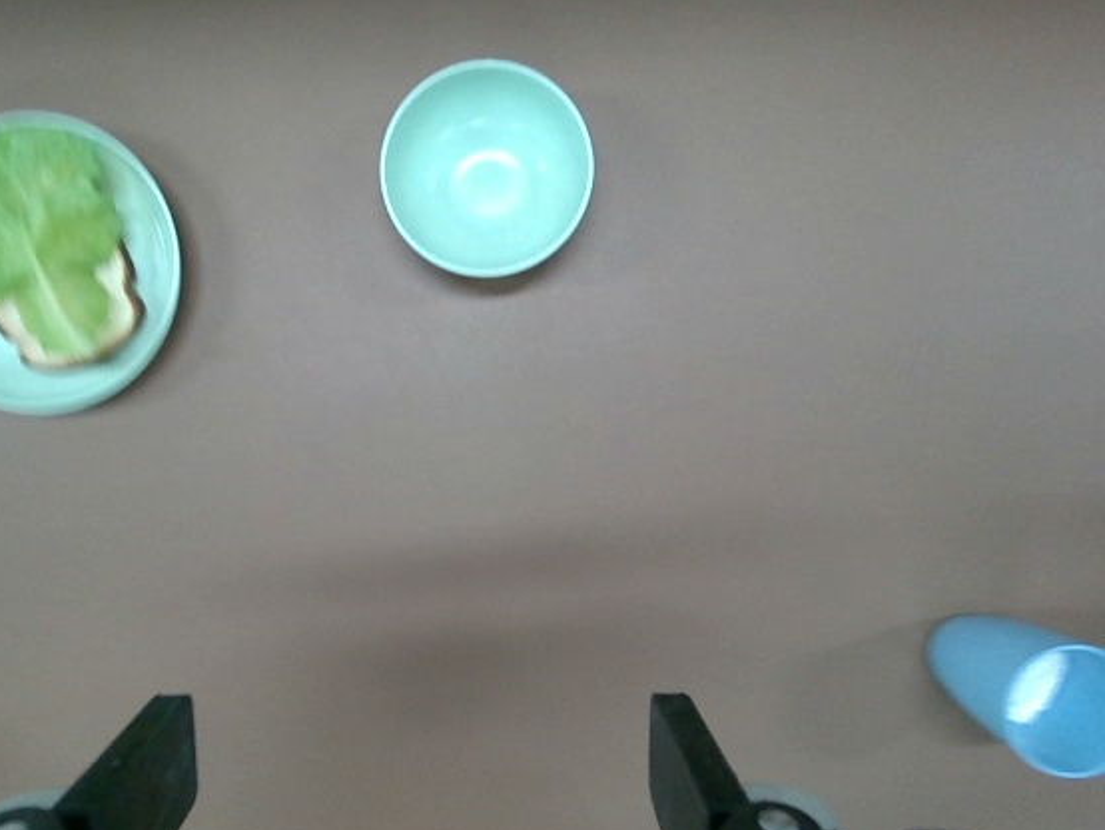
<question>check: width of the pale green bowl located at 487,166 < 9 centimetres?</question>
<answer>No</answer>
